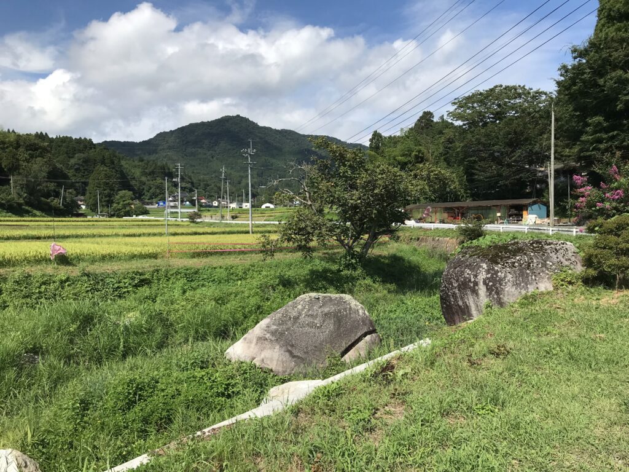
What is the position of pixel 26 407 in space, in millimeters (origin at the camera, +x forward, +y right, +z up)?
(6512, -4993, -2962)

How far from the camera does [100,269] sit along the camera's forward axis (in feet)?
51.2

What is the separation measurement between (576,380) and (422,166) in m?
12.3

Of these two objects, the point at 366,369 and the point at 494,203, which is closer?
the point at 366,369

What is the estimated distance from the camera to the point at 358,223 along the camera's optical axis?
16.1 m

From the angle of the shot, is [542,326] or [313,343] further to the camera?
[313,343]

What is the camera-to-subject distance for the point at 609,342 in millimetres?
5344

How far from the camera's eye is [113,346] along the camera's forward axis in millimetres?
9609

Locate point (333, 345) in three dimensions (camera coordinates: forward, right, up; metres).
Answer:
(7.82, 0.39, -2.27)

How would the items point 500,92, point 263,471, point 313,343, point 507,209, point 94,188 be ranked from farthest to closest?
point 94,188
point 500,92
point 507,209
point 313,343
point 263,471

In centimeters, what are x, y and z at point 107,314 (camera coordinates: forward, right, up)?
(1112, -613, -232)

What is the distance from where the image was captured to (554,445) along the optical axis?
339cm

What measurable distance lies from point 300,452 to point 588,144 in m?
33.7

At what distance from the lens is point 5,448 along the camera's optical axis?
4.76 meters

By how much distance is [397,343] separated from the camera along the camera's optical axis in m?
8.79

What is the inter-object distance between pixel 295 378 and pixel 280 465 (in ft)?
12.3

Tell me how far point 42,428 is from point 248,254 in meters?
16.1

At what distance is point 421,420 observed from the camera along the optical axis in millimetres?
3959

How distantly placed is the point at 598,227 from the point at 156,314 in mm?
11976

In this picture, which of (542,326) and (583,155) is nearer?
(542,326)

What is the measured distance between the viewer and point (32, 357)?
844cm

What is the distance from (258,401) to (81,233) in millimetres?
25820

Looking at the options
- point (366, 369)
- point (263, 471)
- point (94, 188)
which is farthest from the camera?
point (94, 188)
